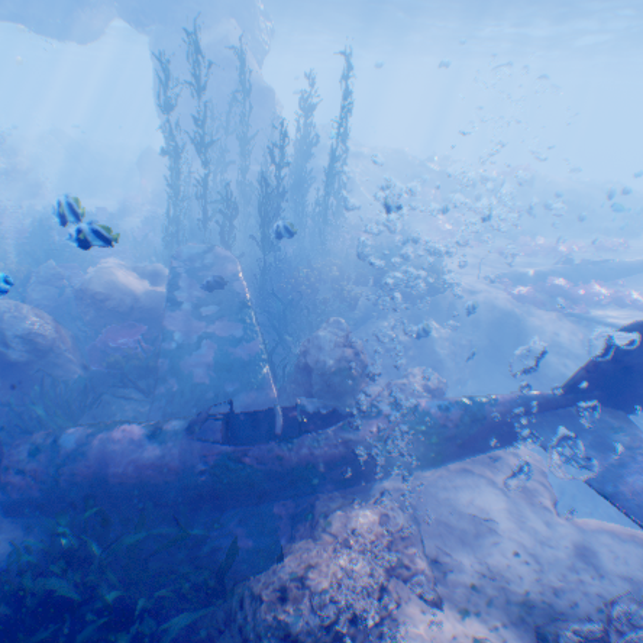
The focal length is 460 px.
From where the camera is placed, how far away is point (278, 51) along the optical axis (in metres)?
50.1

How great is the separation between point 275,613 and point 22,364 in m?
7.93

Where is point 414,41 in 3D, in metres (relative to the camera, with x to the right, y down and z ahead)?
(8.09, -24.67, 39.98)

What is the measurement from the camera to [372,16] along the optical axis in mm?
30969

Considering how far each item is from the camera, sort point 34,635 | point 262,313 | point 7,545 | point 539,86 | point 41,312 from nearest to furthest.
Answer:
1. point 34,635
2. point 7,545
3. point 41,312
4. point 262,313
5. point 539,86

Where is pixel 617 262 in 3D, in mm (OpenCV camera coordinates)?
(12210, -2542, 20549)

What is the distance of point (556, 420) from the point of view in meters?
7.49

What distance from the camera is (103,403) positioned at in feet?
32.7

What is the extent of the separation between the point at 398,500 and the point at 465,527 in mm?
1027

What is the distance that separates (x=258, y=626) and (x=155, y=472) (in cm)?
284

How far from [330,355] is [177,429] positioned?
3.14 meters

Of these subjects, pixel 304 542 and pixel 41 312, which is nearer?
pixel 304 542

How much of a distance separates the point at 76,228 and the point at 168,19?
23060 mm

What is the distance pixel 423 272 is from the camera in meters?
18.4

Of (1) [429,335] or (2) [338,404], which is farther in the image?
(1) [429,335]

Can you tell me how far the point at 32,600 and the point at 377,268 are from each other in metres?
13.5

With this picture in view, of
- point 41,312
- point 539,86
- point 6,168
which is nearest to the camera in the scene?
point 41,312

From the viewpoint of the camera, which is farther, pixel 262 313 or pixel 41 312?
pixel 262 313

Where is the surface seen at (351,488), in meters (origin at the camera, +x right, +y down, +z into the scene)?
(0.46, 2.78, 8.11)

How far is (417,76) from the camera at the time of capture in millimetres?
70389

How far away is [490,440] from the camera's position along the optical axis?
7.76m

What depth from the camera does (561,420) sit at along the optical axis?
7.49m

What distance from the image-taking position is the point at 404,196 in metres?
29.6
